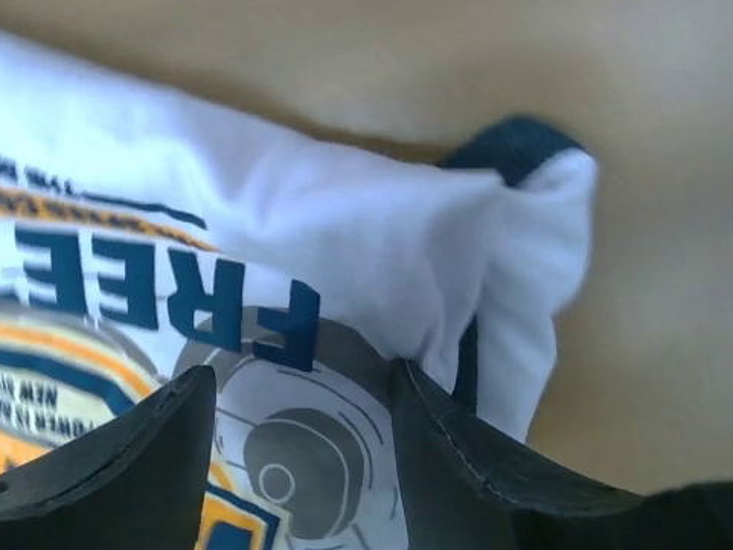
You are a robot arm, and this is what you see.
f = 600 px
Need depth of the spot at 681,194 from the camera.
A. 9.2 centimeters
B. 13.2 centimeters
B.
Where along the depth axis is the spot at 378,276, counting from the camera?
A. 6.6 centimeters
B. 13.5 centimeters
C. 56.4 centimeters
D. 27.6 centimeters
B.
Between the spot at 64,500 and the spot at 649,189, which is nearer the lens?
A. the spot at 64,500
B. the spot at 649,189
A.
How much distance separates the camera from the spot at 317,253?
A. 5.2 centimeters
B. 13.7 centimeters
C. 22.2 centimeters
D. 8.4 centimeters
B.
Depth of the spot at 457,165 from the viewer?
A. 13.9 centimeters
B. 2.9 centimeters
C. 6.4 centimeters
A.
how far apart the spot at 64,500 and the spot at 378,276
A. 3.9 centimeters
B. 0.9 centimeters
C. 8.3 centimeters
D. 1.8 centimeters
C.
